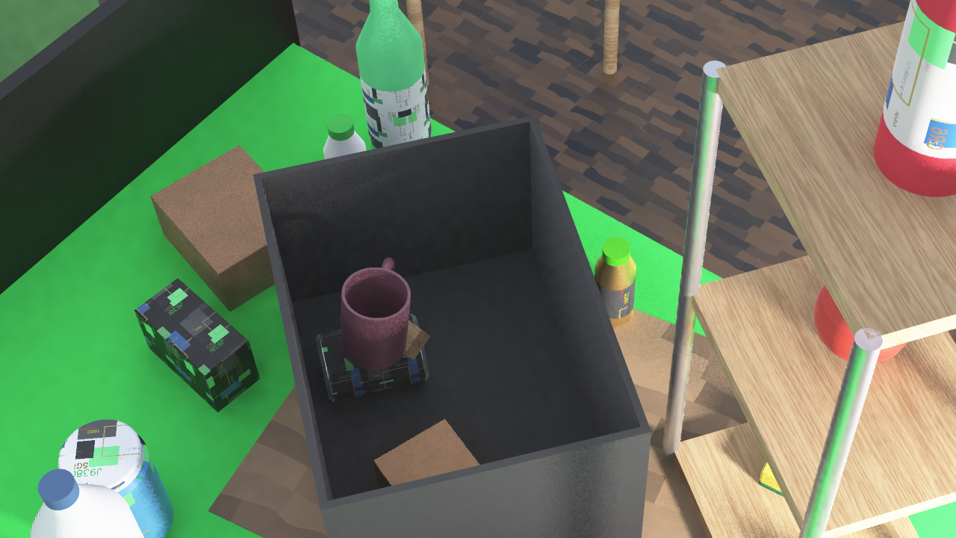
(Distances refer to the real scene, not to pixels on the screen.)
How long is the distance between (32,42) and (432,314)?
1112mm

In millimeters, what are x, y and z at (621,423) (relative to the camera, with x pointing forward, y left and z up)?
(1406, -136, -147)

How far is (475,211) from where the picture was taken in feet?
5.374

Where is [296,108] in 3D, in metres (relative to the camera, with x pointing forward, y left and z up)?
(1.878, 0.231, 0.204)

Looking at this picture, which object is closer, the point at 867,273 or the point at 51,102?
the point at 867,273

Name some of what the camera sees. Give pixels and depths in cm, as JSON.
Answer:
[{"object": "box", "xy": [219, 226], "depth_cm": 167.1}, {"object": "mug", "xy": [375, 301], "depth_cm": 151.1}]

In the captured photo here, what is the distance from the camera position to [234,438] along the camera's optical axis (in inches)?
62.43

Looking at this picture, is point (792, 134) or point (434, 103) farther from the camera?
point (434, 103)

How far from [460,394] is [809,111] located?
64.3 centimetres

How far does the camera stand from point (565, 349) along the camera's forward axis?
5.349 feet

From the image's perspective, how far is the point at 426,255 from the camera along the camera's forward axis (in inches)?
66.12

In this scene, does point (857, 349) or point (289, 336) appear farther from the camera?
point (289, 336)

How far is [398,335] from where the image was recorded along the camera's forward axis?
4.810 feet

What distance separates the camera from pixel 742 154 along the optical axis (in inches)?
111.18

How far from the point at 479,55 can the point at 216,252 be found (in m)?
1.462

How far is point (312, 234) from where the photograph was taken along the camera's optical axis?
1.602 meters

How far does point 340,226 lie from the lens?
160.2cm

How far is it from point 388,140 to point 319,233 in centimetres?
19.6
